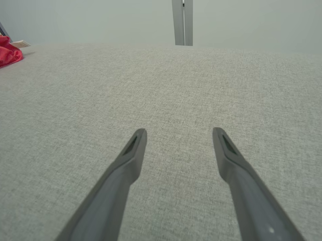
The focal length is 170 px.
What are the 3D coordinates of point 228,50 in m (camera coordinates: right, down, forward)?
(0.123, -0.128, 0.294)

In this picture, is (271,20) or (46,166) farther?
(271,20)

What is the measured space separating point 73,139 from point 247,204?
0.166 m

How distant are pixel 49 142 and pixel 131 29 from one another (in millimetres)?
665

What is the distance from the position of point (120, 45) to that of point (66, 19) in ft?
2.025

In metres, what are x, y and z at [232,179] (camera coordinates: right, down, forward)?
(0.034, 0.028, 0.076)

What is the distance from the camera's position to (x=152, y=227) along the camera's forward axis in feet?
0.360

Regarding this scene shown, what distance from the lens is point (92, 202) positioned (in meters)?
0.062

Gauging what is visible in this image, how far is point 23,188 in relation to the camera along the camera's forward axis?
0.478 ft

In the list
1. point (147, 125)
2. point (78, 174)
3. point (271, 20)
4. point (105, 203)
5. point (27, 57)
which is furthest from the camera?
point (271, 20)

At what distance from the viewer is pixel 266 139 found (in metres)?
0.141

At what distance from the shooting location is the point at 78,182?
140mm

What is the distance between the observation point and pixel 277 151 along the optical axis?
0.432 feet

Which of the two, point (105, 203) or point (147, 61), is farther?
point (147, 61)

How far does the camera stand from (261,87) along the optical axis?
0.631ft

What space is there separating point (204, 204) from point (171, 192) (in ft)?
0.082

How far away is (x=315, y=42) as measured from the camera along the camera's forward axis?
49.2 centimetres

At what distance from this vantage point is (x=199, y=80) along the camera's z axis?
217mm

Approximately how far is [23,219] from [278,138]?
21.9 centimetres

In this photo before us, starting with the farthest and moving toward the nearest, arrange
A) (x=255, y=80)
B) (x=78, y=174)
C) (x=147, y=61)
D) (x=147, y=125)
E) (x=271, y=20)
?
(x=271, y=20) → (x=147, y=61) → (x=255, y=80) → (x=147, y=125) → (x=78, y=174)

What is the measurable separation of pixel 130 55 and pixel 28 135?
205 mm

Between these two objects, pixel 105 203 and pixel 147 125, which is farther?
pixel 147 125

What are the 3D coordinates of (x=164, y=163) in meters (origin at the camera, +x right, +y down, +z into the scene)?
(0.003, 0.036, 0.138)
